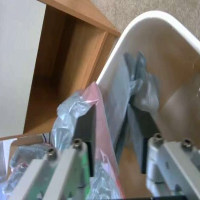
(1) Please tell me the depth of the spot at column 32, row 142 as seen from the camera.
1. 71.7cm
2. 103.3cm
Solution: 2
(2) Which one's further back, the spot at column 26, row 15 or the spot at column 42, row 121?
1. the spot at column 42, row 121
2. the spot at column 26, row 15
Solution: 1
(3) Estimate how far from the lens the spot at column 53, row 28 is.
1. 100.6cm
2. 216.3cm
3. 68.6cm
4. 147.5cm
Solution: 3
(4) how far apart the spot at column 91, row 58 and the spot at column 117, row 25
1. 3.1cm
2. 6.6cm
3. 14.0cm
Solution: 3
